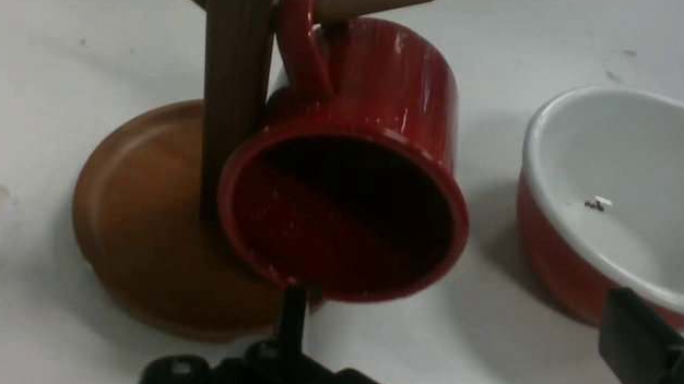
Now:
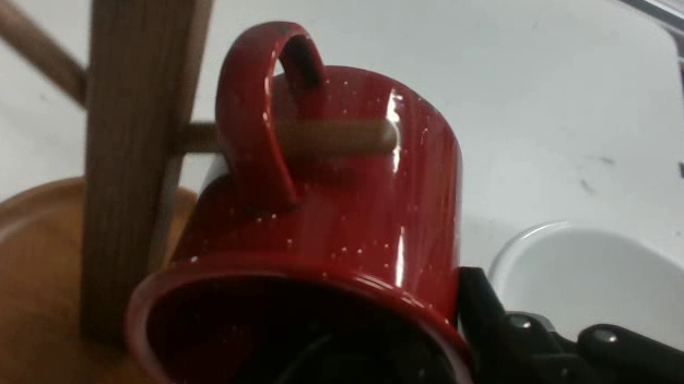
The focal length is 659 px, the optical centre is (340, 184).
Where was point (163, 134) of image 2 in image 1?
[263, 10]
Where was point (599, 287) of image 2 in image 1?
[626, 145]
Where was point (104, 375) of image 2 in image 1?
[225, 246]
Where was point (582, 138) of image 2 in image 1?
[604, 35]
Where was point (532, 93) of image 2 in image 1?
[552, 1]
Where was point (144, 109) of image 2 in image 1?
out of view
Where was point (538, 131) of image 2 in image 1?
[561, 34]
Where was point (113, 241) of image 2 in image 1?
[228, 115]
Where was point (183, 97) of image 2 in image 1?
out of view
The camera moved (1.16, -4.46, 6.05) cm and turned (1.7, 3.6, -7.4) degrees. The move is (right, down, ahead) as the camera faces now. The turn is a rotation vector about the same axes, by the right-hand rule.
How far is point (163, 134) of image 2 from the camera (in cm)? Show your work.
In image 1: (263, 10)
Lens distortion: small
With the camera's turn undone = (263, 10) rotated by (-1.7, -3.6, 7.4) degrees = (243, 18)
Shift in y = 18 − 134 = -116 px
Pixels from centre = 18 − 184 = -166 px
Depth = (focal length × move down − pixels from centre × move ahead) / shift = (659 × (-4.46) − (-166) × 6.05) / (-116) = (-2939.14 − (-1004.3)) / (-116) = -1934.84 / (-116) = 16.7 cm
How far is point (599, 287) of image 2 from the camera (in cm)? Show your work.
In image 1: (626, 145)
Lens distortion: small
With the camera's turn undone = (626, 145) rotated by (-1.7, -3.6, 7.4) degrees = (579, 199)
Shift in y = 199 − 287 = -88 px
Pixels from centre = 199 − 184 = 15 px
Depth = (focal length × move down − pixels from centre × move ahead) / shift = (659 × (-4.46) − 15 × 6.05) / (-88) = (-2939.14 − 90.75) / (-88) = -3029.89 / (-88) = 34.4 cm
